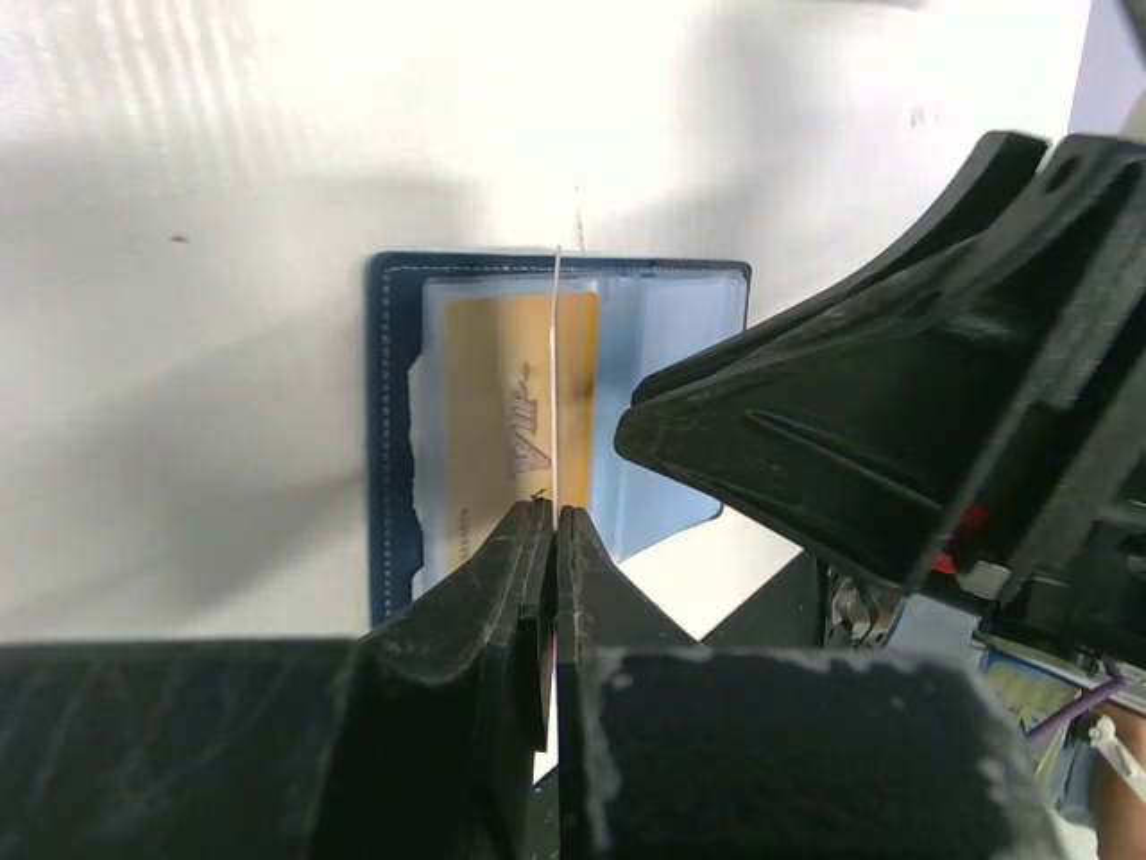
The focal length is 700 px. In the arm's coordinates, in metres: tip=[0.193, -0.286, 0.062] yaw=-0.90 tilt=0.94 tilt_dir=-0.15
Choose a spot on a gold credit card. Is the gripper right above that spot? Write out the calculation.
Gold credit card: pixel (498, 404)
Spot straight below the gripper: (428, 455)
Error right in the image: about 0.022 m
Error up in the image: about 0.010 m
Image right, in the arm's axes = (cos(yaw), sin(yaw)) = (cos(-0.90), sin(-0.90)) = (0.622, -0.783)
Image up, in the arm's axes = (-sin(yaw), cos(yaw)) = (0.783, 0.622)
Move = error right * image right + error up * image up = 0.022 * (0.622, -0.783) + 0.010 * (0.783, 0.622) = (0.022, -0.011) m
Goal = tip + move = (0.193, -0.286) + (0.022, -0.011) = (0.215, -0.297) m
Length of the move = sqrt(0.022^2 + (-0.011)^2) = 0.025 m
Lined up (within 0.02 m)? 0.025 >= 0.02, so no
